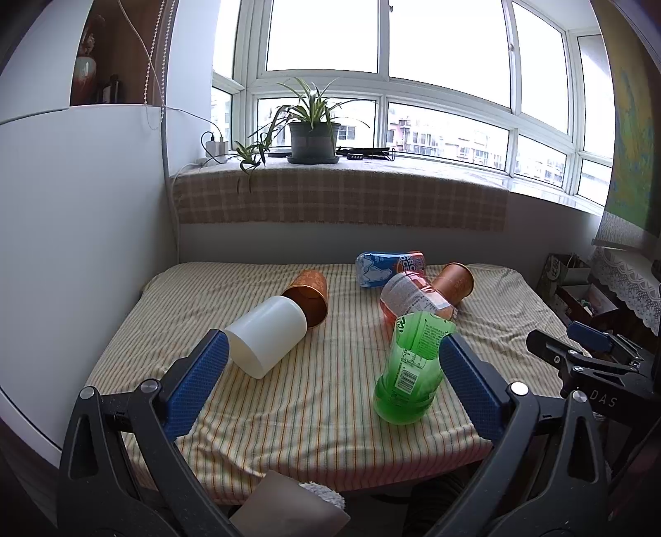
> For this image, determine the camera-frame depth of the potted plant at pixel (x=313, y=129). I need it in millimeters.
Around 595 millimeters
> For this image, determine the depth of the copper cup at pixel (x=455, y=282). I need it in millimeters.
Around 390 millimeters
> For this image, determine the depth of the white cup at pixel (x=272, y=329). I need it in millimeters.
Around 282 millimeters
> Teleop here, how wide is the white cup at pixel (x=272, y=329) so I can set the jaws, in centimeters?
Around 6.7 centimeters
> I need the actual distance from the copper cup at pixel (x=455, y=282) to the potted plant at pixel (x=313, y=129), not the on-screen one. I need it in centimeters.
Around 49.8 centimeters
